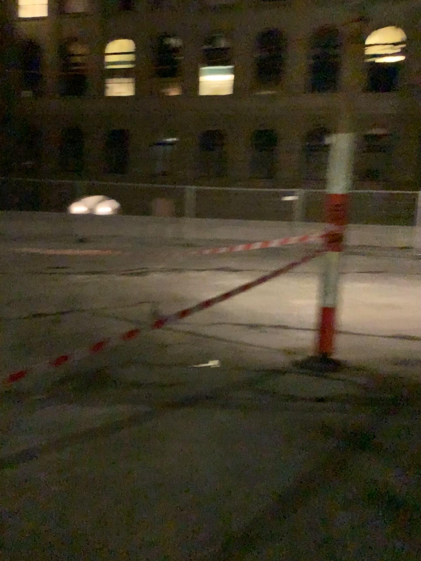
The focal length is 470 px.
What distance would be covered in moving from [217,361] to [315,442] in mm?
1479

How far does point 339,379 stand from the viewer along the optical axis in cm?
374

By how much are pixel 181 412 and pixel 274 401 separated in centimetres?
67

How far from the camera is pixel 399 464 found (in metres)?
2.50

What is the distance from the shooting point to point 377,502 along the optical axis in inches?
86.3

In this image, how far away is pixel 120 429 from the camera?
286cm

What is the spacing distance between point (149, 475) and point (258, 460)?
0.59 metres

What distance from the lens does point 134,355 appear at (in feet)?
13.8

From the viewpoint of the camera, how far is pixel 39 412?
10.1 feet

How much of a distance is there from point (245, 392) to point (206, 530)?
1.51 m

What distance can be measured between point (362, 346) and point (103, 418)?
2728 millimetres

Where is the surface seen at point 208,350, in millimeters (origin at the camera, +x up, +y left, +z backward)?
(-713, 13, -4363)

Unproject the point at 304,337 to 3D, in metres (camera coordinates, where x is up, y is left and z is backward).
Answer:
(-0.65, -0.98, -4.81)

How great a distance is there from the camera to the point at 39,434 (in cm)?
280

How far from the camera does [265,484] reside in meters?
2.31

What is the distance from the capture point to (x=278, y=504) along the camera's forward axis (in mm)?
2158

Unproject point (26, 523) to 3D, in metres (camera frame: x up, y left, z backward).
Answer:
(-1.07, 0.79, -2.01)
